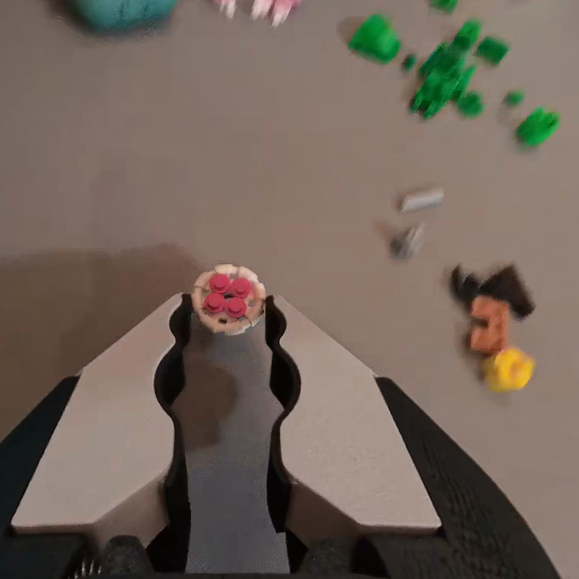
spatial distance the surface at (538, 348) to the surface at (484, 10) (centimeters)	23
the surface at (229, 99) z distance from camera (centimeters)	22
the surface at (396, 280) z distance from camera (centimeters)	20
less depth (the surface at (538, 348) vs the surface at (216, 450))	surface at (216, 450)
